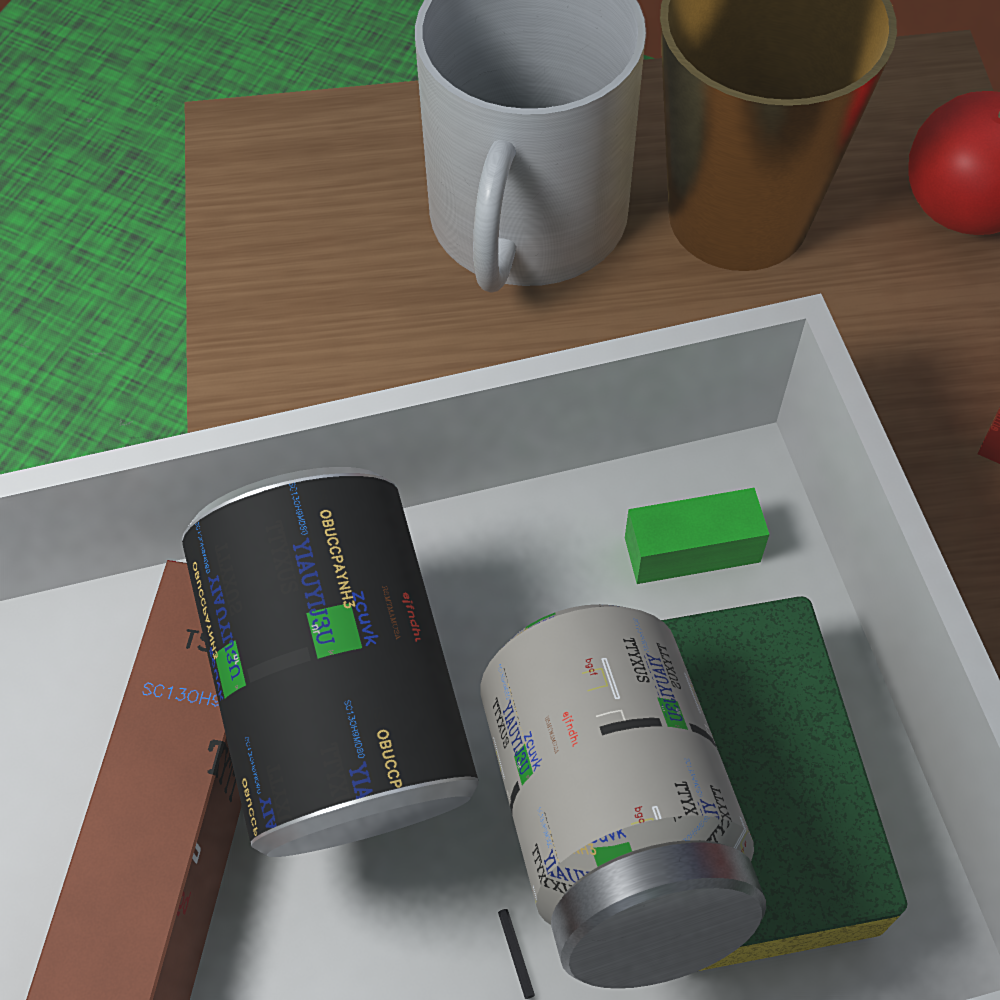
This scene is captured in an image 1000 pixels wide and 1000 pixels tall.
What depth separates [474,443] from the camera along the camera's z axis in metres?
0.552

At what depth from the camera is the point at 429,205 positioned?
0.649 m

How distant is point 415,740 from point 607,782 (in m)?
0.061

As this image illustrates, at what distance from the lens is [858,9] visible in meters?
0.577

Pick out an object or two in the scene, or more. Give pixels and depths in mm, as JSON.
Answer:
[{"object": "can", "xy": [326, 660], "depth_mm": 433}, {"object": "cup", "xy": [755, 145], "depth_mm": 559}]

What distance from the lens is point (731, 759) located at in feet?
1.599

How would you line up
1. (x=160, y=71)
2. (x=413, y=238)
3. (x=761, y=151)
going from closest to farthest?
1. (x=761, y=151)
2. (x=413, y=238)
3. (x=160, y=71)

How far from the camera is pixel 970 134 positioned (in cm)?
60.7

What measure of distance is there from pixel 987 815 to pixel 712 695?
0.320ft

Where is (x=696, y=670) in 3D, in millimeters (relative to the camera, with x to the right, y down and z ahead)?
(69, 60, 504)

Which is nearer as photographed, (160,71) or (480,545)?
(480,545)

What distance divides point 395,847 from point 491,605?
101 mm

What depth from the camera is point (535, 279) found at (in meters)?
0.635

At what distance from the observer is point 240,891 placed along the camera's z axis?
0.506 m

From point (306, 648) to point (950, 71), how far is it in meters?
0.460

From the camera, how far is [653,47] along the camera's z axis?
1576 millimetres

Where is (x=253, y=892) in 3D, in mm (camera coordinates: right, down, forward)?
(-87, 138, 506)

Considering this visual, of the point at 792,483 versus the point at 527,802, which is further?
the point at 792,483
